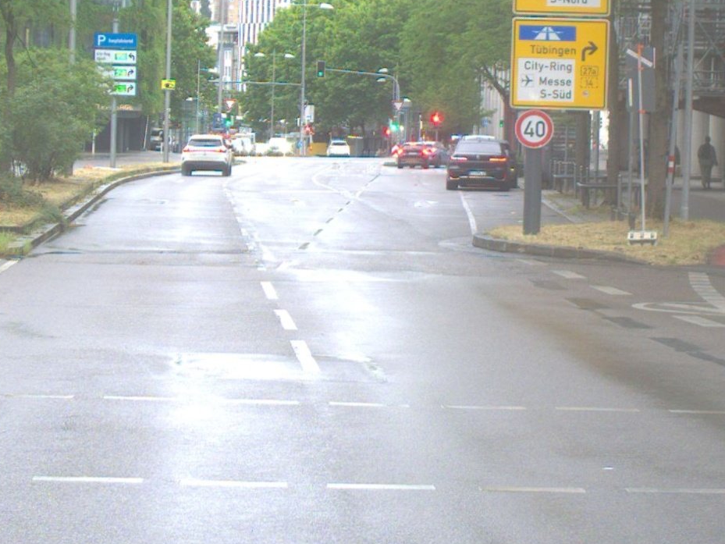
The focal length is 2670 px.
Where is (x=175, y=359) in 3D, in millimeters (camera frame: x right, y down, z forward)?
(-1390, 647, 19820)

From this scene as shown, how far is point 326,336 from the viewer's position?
22.7m

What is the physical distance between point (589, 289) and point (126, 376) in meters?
13.8

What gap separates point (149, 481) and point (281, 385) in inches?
199

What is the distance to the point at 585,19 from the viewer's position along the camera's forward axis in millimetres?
41840

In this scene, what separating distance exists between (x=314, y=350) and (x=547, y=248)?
62.7ft

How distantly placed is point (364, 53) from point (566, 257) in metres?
5.71

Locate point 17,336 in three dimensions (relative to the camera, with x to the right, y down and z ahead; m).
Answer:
(-2.85, 0.54, 22.00)

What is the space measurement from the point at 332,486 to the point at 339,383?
575 centimetres

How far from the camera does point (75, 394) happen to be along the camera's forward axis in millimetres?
16812

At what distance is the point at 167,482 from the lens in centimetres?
1289

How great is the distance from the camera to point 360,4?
1654 inches

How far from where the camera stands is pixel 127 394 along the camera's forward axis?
1694 cm

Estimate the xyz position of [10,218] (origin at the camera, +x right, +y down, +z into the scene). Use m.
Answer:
(-5.75, -0.85, 43.51)

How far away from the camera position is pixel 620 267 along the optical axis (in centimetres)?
3613

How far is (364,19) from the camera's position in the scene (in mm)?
42001

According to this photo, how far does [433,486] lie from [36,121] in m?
42.8

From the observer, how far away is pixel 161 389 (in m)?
17.3
